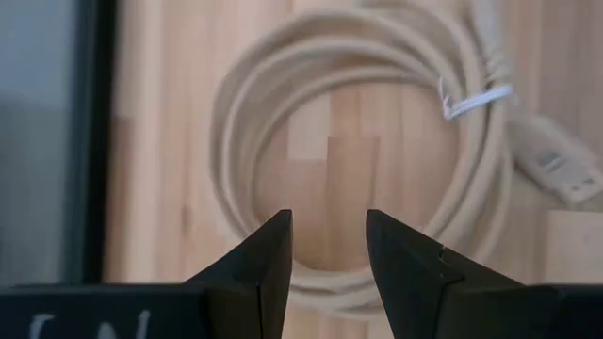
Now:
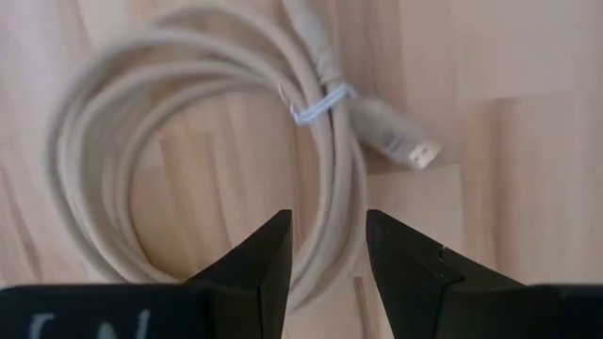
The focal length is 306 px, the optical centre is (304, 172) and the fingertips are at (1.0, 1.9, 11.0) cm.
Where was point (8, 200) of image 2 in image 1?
[183, 166]
